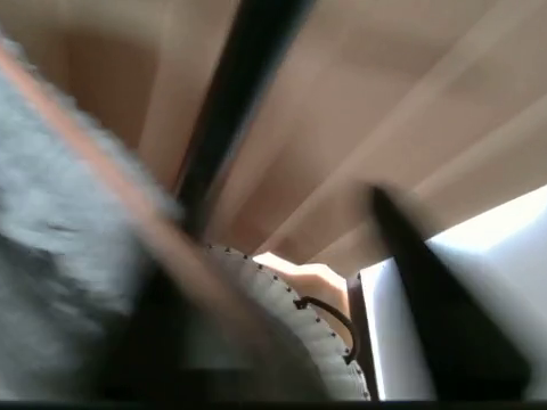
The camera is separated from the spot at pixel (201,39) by 462 mm.
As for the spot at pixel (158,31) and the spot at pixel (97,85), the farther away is the spot at pixel (97,85).
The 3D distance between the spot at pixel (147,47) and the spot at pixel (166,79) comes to 53 mm.
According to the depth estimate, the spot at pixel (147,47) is 470 mm from the camera.
